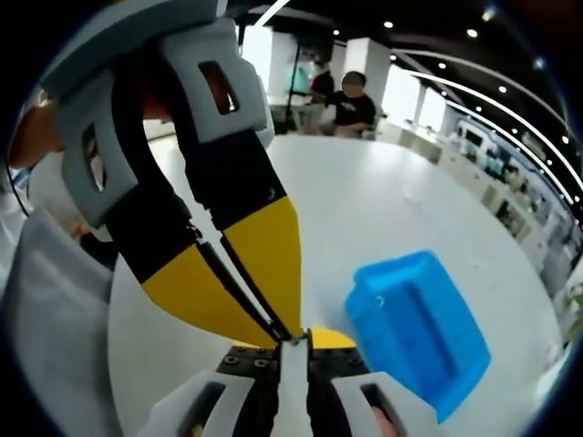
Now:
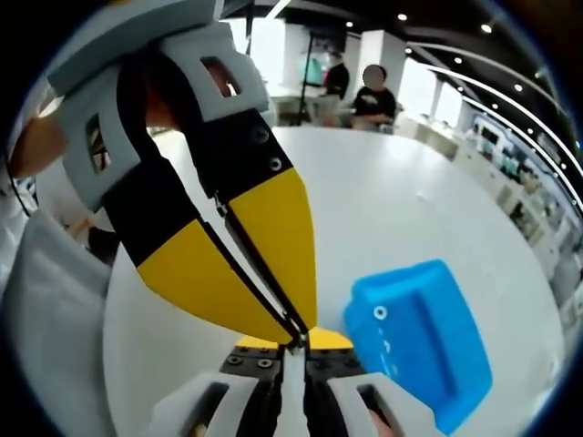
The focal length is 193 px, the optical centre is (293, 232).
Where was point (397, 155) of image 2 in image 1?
[383, 160]
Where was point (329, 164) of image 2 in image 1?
[319, 170]
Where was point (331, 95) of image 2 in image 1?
[316, 103]
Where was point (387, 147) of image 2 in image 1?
[372, 153]
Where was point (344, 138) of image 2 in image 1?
[329, 146]
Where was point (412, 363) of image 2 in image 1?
[412, 347]
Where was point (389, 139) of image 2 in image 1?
[374, 146]
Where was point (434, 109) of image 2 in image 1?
[418, 114]
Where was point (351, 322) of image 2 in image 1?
[353, 309]
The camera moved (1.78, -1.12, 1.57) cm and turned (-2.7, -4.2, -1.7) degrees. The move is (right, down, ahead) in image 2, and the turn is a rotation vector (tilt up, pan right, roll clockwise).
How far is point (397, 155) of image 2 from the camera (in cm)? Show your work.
Match in image 1: (383, 160)
Lens distortion: too large to triangulate
Depth ≈ 53.4 cm
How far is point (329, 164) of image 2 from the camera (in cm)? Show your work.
Match in image 1: (319, 170)
Lens distortion: small
Without the rotation = (319, 170) rotated by (2.7, 4.2, 1.7) degrees = (336, 160)
Parallax in x = 336 - 329 = 7 px, too small to triangulate
Depth ≈ 41.3 cm
